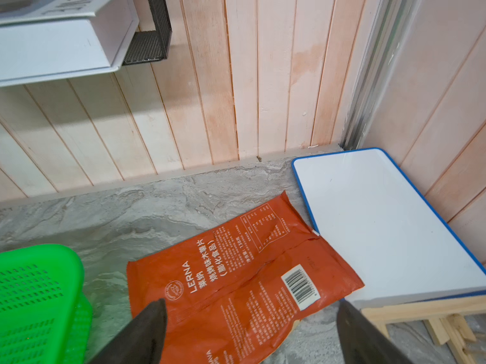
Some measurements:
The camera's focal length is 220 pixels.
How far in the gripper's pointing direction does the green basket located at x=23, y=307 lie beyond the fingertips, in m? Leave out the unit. 0.124
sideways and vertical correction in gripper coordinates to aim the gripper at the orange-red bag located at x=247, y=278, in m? left: 0.008, down: 0.164
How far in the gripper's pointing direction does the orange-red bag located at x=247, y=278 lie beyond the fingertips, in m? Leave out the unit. 0.167
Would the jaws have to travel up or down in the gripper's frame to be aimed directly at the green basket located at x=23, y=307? down
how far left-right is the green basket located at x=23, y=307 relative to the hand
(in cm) left: 30.4
